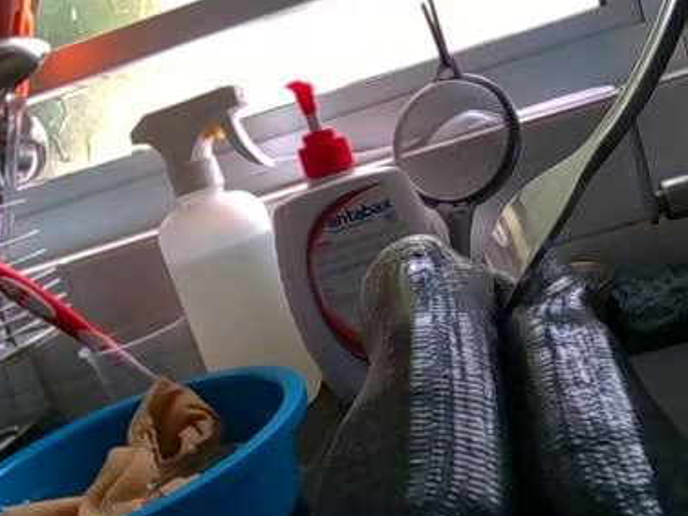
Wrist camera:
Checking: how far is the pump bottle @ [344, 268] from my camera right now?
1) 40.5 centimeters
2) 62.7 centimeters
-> 1
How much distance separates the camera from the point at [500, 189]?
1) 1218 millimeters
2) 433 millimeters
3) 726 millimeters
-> 2
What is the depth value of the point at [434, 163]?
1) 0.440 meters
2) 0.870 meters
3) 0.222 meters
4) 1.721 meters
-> 1
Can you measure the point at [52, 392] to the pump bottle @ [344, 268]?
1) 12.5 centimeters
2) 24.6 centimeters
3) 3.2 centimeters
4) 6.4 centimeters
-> 2
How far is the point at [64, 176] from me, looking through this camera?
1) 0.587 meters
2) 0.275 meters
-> 1
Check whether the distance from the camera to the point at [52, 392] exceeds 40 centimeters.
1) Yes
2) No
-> 1
